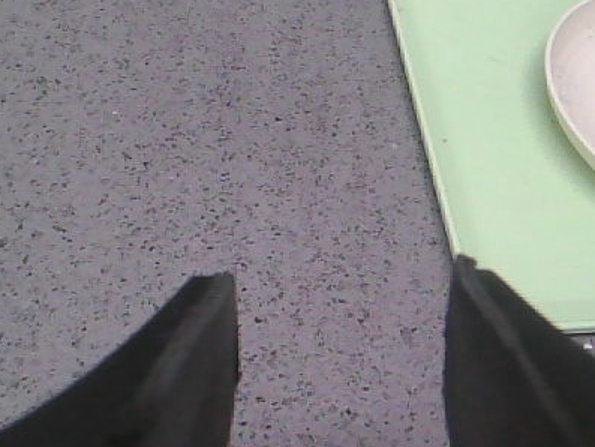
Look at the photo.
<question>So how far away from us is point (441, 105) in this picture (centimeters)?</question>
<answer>40.2cm</answer>
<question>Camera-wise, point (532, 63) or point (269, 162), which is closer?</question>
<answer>point (269, 162)</answer>
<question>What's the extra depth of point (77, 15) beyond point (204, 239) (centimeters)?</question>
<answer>8.1cm</answer>
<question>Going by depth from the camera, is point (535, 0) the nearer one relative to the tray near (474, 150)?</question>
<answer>no</answer>
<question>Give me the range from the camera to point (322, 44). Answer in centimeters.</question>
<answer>42.7cm</answer>
